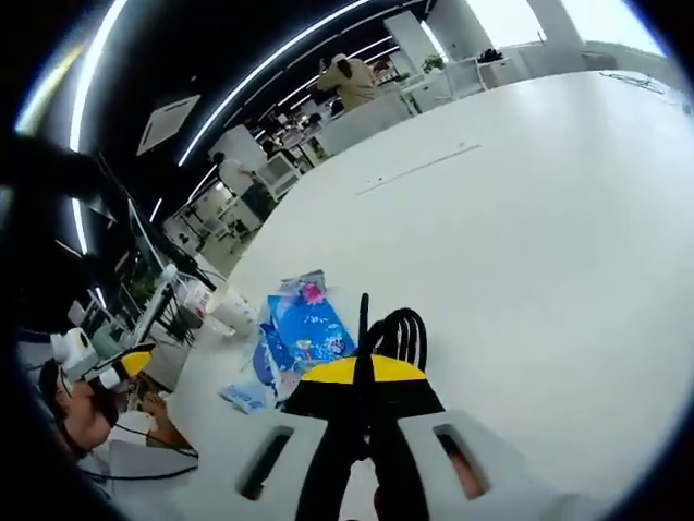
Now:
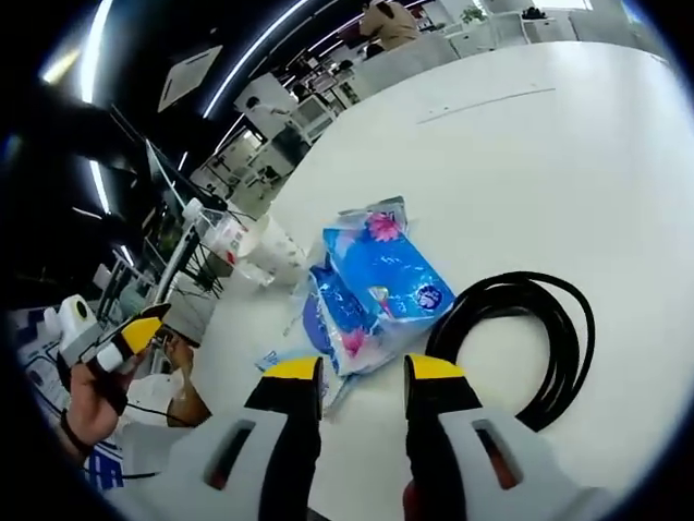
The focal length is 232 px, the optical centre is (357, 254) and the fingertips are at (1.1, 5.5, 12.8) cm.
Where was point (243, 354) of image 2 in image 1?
[213, 389]
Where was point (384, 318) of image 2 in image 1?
[306, 362]
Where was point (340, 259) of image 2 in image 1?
[279, 319]
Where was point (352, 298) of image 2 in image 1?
[286, 348]
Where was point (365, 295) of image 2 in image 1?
[294, 346]
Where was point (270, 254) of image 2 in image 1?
[230, 312]
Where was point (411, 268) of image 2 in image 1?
[328, 325]
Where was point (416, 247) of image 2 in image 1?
[334, 309]
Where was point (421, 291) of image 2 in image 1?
[333, 342]
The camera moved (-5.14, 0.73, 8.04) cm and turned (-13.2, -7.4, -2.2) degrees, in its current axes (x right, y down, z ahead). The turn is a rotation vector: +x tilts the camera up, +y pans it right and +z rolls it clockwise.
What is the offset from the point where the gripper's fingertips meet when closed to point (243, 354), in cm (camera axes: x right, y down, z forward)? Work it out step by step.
Same point in image 1: (213, 389)
Lens distortion: too large to triangulate
Depth by eye ≈ 28.0 cm
Right of the camera ≈ -16.4 cm
Down from the camera ≈ 14.5 cm
Offset = (right, down, depth) − fingertips = (-16.4, 14.5, 28.0) − (1.1, 5.5, 12.8) = (-17.5, 9.0, 15.2) cm
Would closing now pinch that exact spot? no
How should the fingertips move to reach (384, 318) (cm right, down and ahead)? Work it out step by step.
Same point in image 1: (306, 362)
Lens distortion: too large to triangulate
Depth by eye ≈ 15.2 cm
Right of the camera ≈ 1.8 cm
Down from the camera ≈ 4.4 cm
Offset = (right, down, depth) − fingertips = (1.8, 4.4, 15.2) − (1.1, 5.5, 12.8) = (0.7, -1.1, 2.4) cm
Would closing now pinch that exact spot? no
